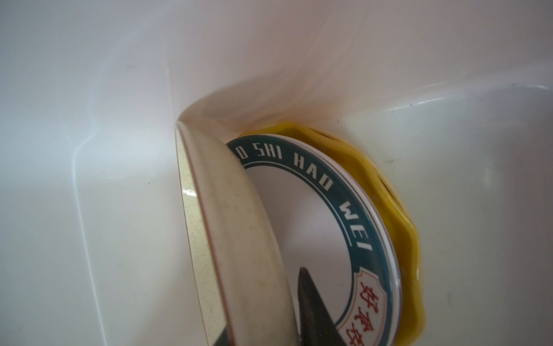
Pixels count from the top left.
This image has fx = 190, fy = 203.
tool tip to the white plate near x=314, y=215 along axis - 45 millimeters
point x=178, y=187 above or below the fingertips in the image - above
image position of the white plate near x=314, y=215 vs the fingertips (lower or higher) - higher
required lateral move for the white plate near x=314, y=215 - right
